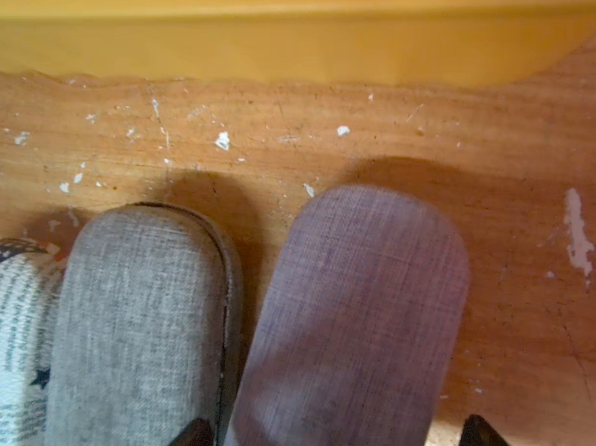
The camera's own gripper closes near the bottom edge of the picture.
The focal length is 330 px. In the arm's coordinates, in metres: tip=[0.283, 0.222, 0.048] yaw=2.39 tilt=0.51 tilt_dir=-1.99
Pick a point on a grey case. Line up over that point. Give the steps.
Grey case: pixel (133, 327)
Spot straight below the gripper: (341, 436)
Error right in the picture: about -0.071 m
Error up in the picture: about 0.026 m
Picture right, in the arm's axes = (cos(yaw), sin(yaw)) = (cos(2.39), sin(2.39)) = (-0.731, 0.683)
Picture up, in the arm's axes = (-sin(yaw), cos(yaw)) = (-0.683, -0.731)
Move = error right * picture right + error up * picture up = -0.071 * (-0.731, 0.683) + 0.026 * (-0.683, -0.731) = (0.034, -0.067) m
New position = tip + move = (0.283, 0.222) + (0.034, -0.067) = (0.317, 0.155) m
Length of the move = sqrt(0.034^2 + (-0.067)^2) = 0.075 m
Lined up before moving (within 0.02 m)? 0.075 >= 0.02, so no
